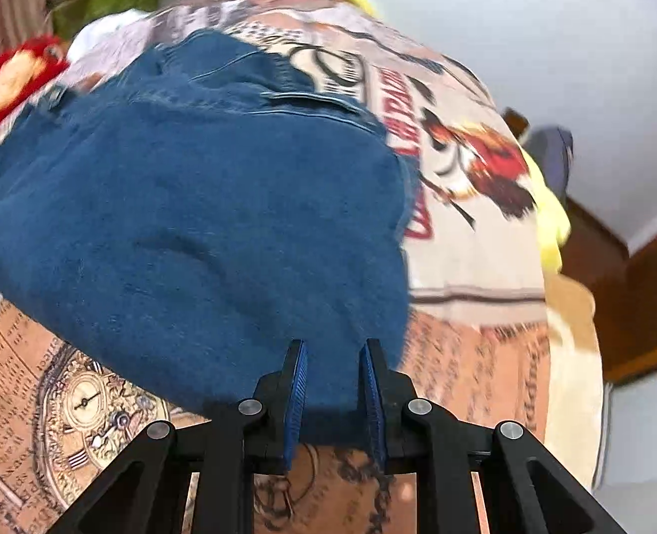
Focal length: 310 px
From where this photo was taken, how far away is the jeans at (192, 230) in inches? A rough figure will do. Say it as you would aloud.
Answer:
six inches
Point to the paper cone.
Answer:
paper cone not visible
